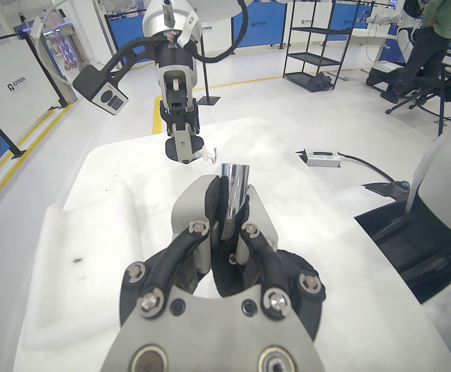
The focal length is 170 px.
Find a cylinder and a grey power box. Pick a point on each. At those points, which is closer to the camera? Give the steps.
Cylinder: at (235, 173), depth ≈ 10.7 cm
Grey power box: at (312, 156), depth ≈ 129.3 cm
Comparison: 10.7 < 129.3
Closer: cylinder
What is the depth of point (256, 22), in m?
3.96
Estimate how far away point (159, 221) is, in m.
0.34
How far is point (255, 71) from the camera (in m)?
3.12
